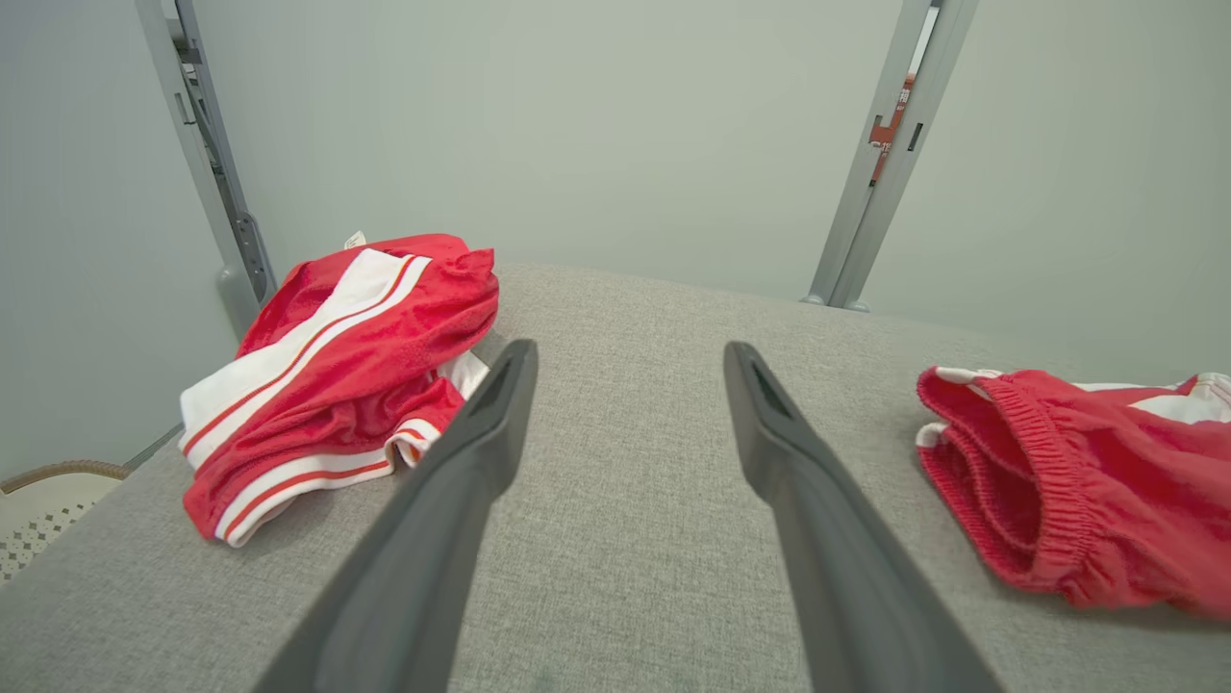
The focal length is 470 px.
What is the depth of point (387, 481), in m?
0.225
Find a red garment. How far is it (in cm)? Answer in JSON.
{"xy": [1079, 470], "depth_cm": 19.0}
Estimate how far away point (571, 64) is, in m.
0.614
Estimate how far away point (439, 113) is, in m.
0.672
